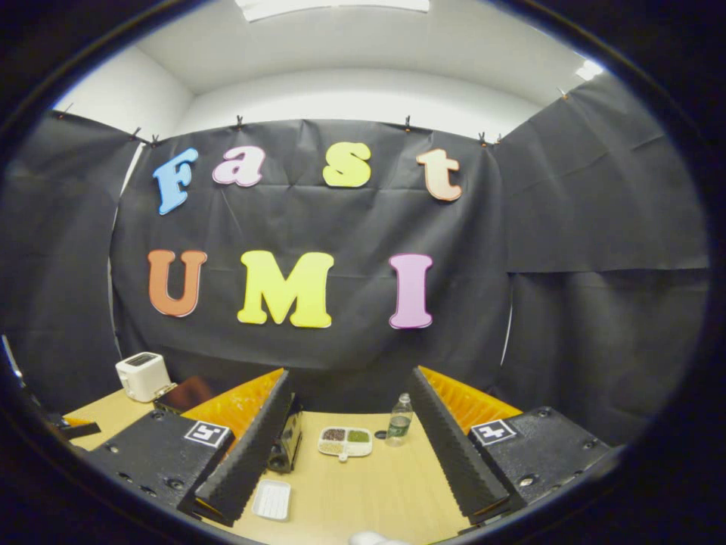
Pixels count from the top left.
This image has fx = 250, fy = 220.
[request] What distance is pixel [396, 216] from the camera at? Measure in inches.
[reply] About 33.2 inches
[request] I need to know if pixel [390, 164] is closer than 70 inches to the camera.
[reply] Yep
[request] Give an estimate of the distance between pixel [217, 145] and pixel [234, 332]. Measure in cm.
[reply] About 92.0 centimetres
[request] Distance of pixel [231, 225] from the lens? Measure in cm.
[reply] About 79.0 centimetres
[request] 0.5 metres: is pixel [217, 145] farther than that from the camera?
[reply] Yep
